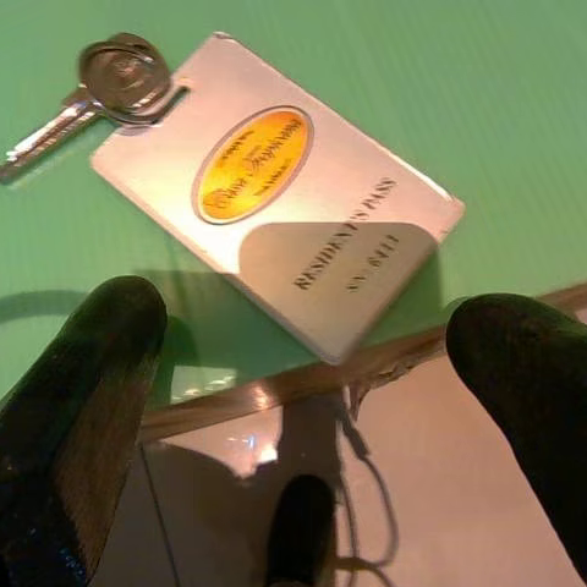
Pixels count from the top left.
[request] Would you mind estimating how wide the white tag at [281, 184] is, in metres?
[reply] 0.054 metres
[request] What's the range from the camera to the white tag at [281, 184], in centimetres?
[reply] 12.7 centimetres
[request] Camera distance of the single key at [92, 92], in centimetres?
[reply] 13.2 centimetres
